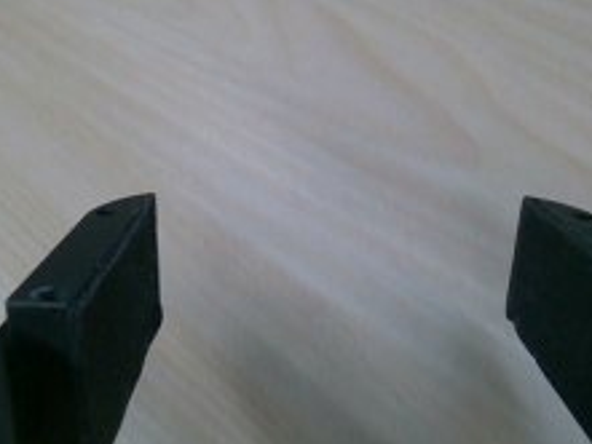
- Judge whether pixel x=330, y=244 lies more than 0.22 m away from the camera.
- no
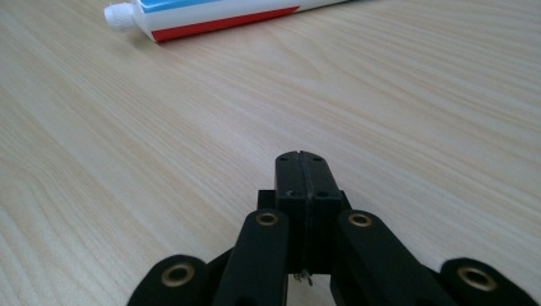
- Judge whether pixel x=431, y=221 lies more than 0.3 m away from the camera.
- no
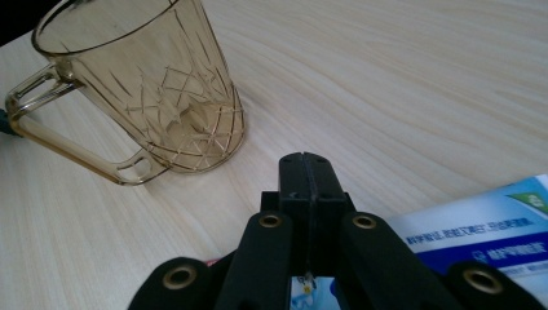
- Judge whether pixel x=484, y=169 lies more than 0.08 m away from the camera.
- yes
